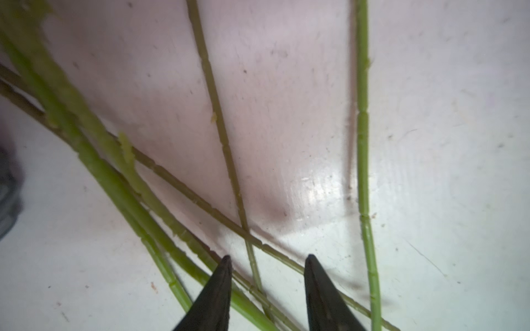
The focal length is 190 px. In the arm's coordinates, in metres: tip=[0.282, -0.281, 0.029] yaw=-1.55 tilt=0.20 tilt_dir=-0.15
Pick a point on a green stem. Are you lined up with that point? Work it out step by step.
Green stem: at (194, 15)
Spot straight below the gripper: (263, 240)
Offset right in the image ≈ -0.031 m
Offset up in the image ≈ 0.110 m
Image right, in the arm's axes = (cos(yaw), sin(yaw)) = (cos(-1.55), sin(-1.55)) = (0.021, -1.000)
Image up, in the arm's axes = (-sin(yaw), cos(yaw)) = (1.000, 0.021)
Move = offset right × image right + offset up × image up = -0.031 × (0.021, -1.000) + 0.110 × (1.000, 0.021) = (0.109, 0.033) m
Target = tip + move = (0.282, -0.281) + (0.109, 0.033) = (0.391, -0.248) m
Distance to move = √(0.109² + 0.033²) = 0.114 m
Lined up (within 0.02 m)? 0.114 ≥ 0.02, so no
